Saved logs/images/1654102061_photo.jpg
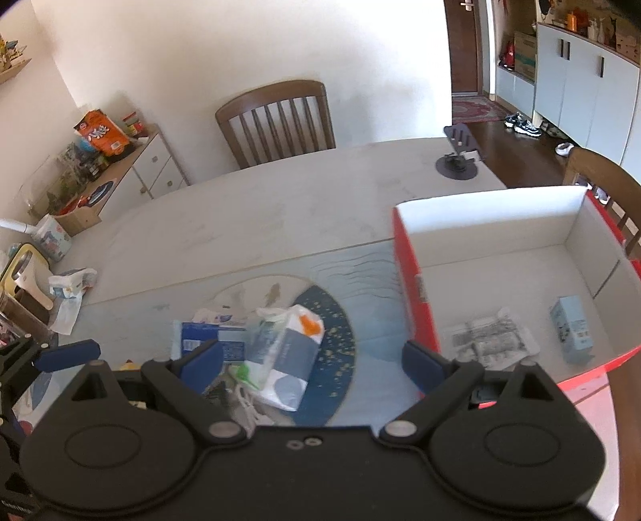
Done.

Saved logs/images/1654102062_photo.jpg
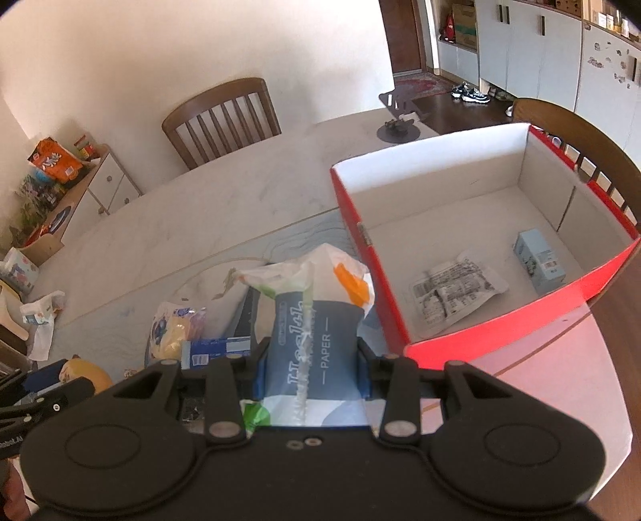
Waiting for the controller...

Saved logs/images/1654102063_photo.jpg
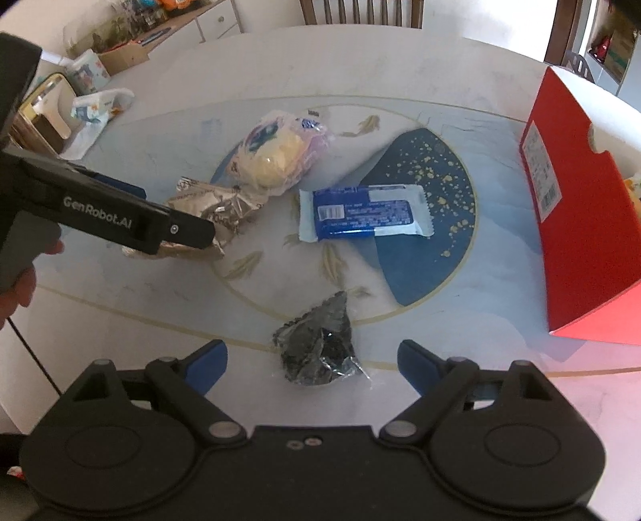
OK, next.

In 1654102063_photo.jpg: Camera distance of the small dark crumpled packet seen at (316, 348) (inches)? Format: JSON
{"result_in": 6.4}
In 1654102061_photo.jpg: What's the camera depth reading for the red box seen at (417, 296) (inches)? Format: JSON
{"result_in": 9.9}
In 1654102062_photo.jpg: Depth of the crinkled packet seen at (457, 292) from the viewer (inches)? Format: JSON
{"result_in": 11.0}
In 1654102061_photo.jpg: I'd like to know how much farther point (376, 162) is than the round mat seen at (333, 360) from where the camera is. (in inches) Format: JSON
{"result_in": 8.5}
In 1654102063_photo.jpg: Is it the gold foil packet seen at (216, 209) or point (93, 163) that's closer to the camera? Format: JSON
{"result": "gold foil packet seen at (216, 209)"}
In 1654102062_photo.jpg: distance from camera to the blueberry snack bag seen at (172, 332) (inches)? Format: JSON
{"result_in": 12.3}
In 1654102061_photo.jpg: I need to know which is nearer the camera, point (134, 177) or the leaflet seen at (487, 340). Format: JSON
{"result": "leaflet seen at (487, 340)"}
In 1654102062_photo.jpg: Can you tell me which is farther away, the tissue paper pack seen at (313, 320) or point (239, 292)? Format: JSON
{"result": "point (239, 292)"}
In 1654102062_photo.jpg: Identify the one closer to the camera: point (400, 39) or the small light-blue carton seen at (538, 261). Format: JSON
{"result": "small light-blue carton seen at (538, 261)"}
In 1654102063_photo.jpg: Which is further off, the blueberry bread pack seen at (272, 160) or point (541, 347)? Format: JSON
{"result": "blueberry bread pack seen at (272, 160)"}
